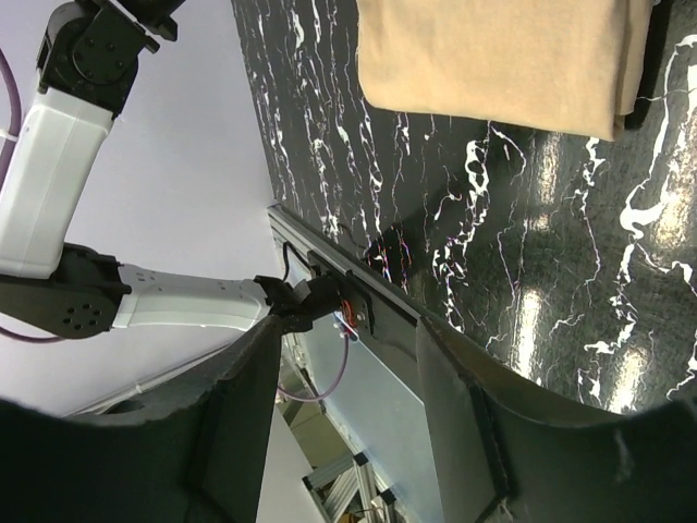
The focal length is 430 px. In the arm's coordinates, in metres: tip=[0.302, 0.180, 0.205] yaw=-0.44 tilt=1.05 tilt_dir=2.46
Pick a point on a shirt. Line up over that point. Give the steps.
Shirt: pixel (501, 55)
Where the gripper would land: (660, 186)
Error right in the picture ≈ -0.107 m
Error up in the picture ≈ 0.049 m
Picture right, in the arm's axes = (cos(yaw), sin(yaw)) = (cos(-0.44), sin(-0.44)) = (0.905, -0.426)
Picture up, in the arm's axes = (-sin(yaw), cos(yaw)) = (0.426, 0.905)
Move = error right · picture right + error up · picture up = -0.107 · (0.905, -0.426) + 0.049 · (0.426, 0.905) = (-0.076, 0.090) m
New position = tip + move = (0.302, 0.180) + (-0.076, 0.090) = (0.226, 0.270) m
Distance to move = √((-0.076)² + 0.090²) = 0.118 m
Lined up before moving (within 0.02 m)? 0.118 ≥ 0.02, so no
